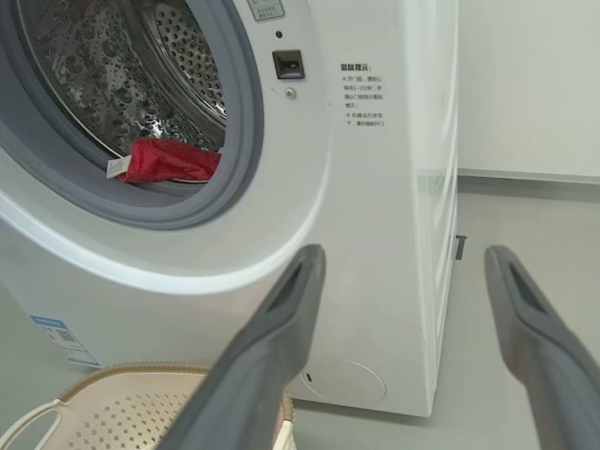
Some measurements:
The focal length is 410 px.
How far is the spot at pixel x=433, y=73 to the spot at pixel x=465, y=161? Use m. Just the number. 0.601
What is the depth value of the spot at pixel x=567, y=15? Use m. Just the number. 0.618
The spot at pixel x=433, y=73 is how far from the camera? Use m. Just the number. 0.320
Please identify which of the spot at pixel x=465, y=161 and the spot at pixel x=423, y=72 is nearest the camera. spot at pixel x=423, y=72
